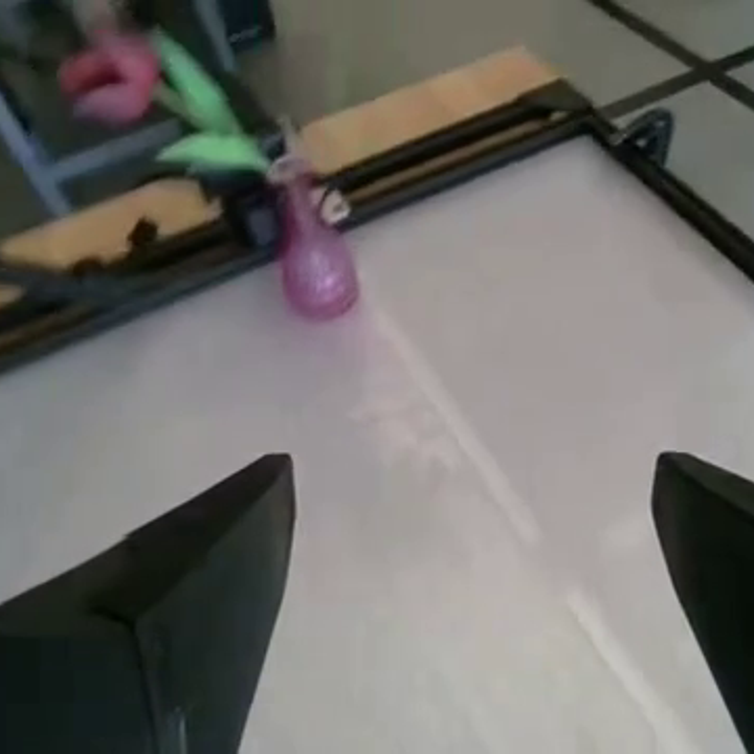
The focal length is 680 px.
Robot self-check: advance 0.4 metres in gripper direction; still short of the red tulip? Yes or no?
No
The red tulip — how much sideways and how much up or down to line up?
0.175 metres left, 0.078 metres up
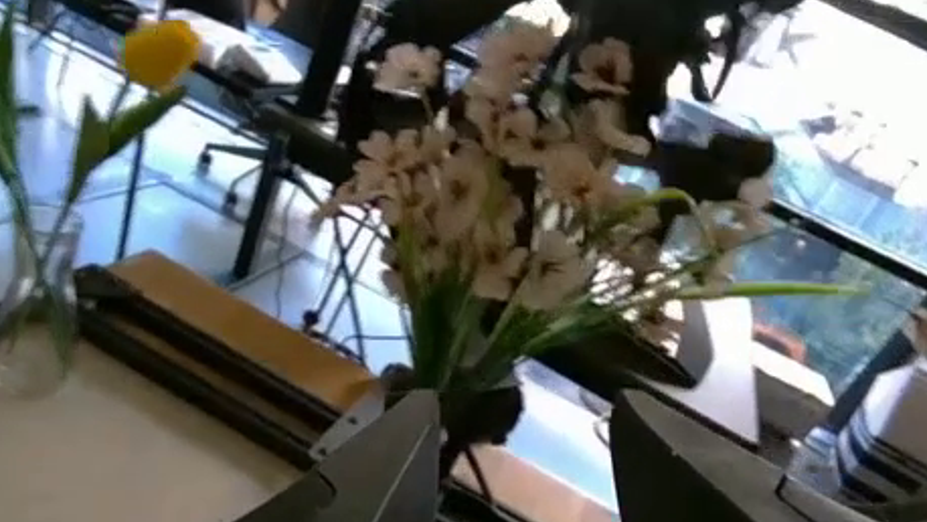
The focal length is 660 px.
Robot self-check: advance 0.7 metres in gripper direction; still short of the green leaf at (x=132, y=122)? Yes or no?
No
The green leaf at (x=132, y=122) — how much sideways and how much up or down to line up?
0.214 metres left, 0.027 metres up
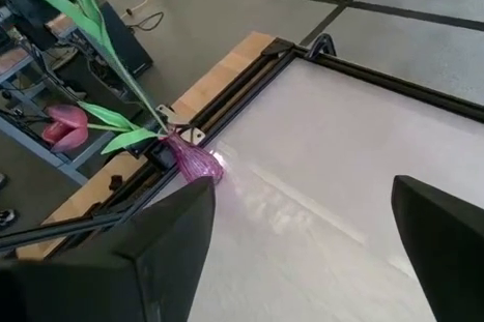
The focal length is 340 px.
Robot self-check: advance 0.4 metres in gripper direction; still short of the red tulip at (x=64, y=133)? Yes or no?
No
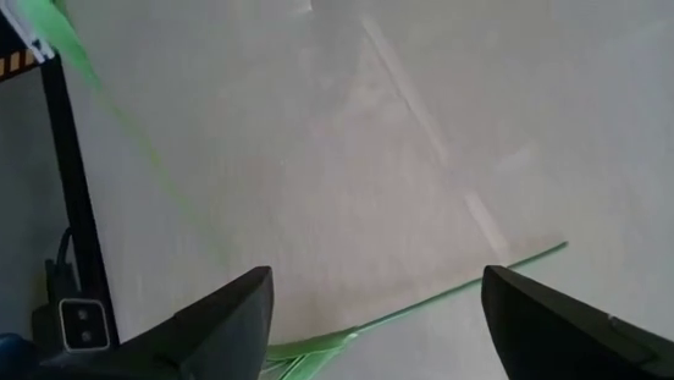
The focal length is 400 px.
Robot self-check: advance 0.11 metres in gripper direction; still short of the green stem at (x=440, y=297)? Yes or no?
Yes
